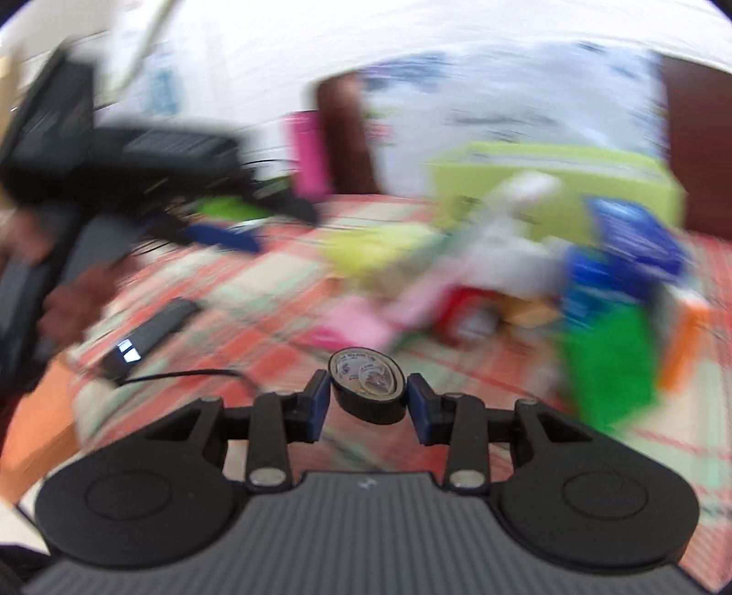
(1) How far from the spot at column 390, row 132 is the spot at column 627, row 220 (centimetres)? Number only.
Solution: 46.4
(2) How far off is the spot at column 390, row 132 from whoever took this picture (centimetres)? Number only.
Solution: 55.4
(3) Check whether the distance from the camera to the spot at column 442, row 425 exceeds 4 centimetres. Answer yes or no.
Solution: Yes
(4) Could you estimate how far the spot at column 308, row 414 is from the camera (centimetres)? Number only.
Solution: 9.3
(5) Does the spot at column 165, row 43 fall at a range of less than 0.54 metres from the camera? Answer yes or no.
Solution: No
